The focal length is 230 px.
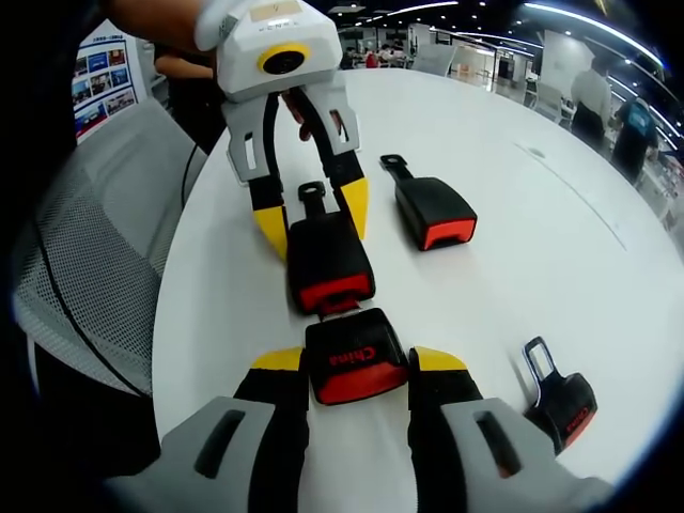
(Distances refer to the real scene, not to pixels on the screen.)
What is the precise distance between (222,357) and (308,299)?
0.078m

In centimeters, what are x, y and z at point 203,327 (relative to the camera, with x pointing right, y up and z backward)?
(-11.4, -5.9, -14.4)

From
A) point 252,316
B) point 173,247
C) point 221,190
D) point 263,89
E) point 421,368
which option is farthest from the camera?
point 221,190

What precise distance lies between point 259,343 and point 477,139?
458mm

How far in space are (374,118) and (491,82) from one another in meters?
5.684

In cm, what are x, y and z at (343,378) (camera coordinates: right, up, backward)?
(-0.3, -6.1, -9.8)

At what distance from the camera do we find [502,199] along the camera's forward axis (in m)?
0.218

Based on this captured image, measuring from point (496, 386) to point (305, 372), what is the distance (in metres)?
0.118

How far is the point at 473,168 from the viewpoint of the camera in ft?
0.871

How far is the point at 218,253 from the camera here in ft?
0.636

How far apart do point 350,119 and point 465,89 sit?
3.168ft

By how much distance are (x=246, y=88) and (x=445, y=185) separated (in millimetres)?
178

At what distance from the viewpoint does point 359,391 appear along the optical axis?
9.6 cm

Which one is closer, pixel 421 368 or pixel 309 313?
pixel 421 368

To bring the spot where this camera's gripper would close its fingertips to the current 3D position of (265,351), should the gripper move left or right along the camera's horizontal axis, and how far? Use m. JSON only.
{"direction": "left", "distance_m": 0.059}

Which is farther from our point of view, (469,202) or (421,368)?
(469,202)

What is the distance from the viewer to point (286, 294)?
0.529ft

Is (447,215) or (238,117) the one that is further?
(447,215)

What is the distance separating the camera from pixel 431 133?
13.76 inches

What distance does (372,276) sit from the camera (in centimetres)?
13.9

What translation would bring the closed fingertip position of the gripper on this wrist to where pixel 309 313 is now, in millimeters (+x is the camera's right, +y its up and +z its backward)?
(-30, 22, -18)

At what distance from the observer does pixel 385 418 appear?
0.101 meters

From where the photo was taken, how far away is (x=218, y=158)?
35.9 cm

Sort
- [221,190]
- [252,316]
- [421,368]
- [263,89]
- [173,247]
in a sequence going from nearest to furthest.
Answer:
[421,368] < [263,89] < [252,316] < [173,247] < [221,190]

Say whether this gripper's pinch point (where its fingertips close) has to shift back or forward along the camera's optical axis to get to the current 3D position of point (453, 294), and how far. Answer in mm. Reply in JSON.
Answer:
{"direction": "forward", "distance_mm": 24}

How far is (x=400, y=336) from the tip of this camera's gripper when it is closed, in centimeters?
3.1

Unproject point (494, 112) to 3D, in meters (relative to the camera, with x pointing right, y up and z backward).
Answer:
(0.446, 0.430, -0.487)
